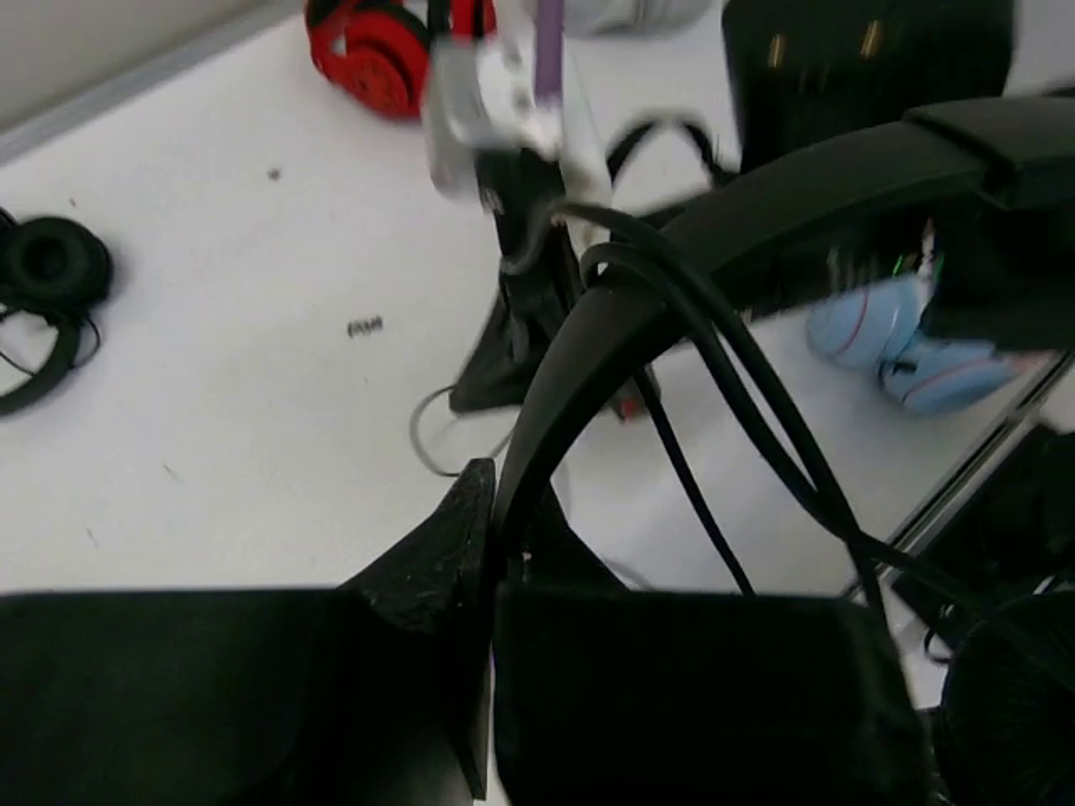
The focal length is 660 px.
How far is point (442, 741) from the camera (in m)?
0.065
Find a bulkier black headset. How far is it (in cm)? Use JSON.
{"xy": [54, 261], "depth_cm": 48.1}
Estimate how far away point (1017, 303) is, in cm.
19.9
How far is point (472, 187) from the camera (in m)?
0.190
